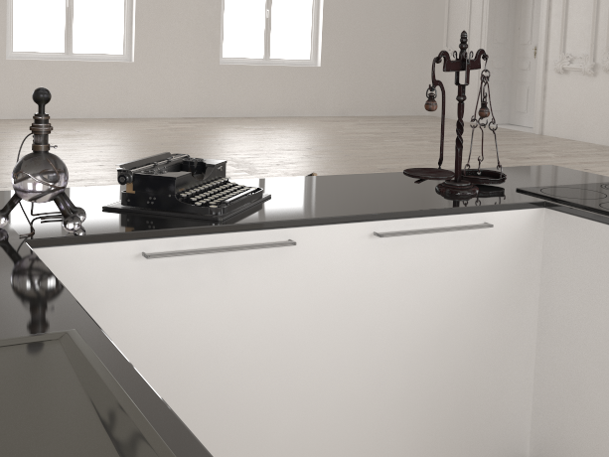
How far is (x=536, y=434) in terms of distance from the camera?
8.77 ft

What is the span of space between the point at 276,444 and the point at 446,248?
26.4 inches

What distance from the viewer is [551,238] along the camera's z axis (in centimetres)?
254

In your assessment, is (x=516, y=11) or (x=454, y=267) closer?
(x=454, y=267)

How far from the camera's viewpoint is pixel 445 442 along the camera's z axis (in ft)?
8.35

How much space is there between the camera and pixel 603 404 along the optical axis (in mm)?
2426

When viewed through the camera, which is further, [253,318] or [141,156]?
[141,156]

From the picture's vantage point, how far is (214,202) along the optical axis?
7.18 ft

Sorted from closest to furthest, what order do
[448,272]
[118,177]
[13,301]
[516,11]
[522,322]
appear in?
[13,301], [118,177], [448,272], [522,322], [516,11]

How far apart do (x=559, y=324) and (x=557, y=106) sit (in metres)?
10.7

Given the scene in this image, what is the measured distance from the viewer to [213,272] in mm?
2092

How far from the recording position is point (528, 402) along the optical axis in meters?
2.67

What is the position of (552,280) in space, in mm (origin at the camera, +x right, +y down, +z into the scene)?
(716, 149, 2549)

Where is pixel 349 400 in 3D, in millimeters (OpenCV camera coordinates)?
(117, 442, 2356)

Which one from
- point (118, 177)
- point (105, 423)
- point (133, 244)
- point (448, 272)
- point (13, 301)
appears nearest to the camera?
point (105, 423)

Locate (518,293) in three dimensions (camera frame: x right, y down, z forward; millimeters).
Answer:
(618, 186, 2566)

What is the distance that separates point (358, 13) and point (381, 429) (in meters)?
12.6

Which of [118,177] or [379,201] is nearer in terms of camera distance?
[118,177]

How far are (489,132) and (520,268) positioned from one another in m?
10.7

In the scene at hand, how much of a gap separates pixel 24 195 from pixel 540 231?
1445 mm

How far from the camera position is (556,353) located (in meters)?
2.56

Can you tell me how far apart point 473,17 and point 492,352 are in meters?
12.4

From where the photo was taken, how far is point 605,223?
7.77 ft
